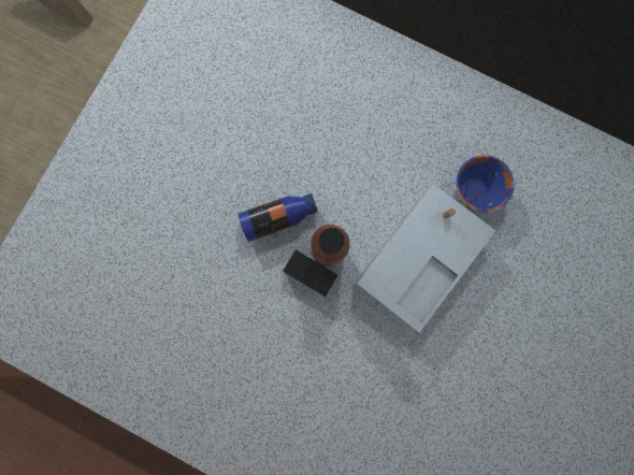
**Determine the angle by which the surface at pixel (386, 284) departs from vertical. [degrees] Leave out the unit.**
90

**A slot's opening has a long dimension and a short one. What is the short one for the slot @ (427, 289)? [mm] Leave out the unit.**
45

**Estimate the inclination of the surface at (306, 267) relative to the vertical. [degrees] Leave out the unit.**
90

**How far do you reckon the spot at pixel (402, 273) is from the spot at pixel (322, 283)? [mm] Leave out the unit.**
114

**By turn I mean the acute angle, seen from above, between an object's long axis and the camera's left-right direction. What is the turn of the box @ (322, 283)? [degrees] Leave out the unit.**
31

